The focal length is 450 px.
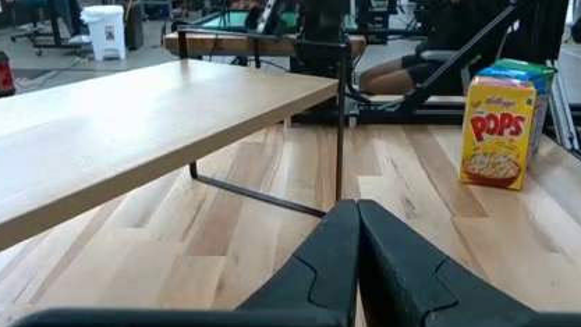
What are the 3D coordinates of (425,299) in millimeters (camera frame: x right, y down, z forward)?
(18, 18, 61)

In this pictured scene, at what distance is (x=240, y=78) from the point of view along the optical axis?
0.411m

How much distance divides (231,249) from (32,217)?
24.9 centimetres

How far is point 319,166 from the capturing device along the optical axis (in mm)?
599

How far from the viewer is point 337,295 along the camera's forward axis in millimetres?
62

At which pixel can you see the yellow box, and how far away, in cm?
[499, 139], 51.5 cm

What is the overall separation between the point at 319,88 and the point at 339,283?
318 mm

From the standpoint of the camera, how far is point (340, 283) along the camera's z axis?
0.065 m

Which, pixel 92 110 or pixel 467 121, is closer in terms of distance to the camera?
pixel 92 110

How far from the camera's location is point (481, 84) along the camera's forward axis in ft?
1.660

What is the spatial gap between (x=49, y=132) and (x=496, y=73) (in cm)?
48.5

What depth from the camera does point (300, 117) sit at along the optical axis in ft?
2.470

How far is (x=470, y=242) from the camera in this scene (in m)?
0.430

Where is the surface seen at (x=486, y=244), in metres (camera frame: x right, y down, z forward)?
(0.190, 0.078, 0.426)

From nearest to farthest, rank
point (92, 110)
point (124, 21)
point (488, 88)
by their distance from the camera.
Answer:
point (92, 110) → point (488, 88) → point (124, 21)

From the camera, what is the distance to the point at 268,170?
1.942 feet

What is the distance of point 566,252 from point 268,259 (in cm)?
27.8

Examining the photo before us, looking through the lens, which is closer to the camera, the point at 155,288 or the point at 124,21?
the point at 155,288
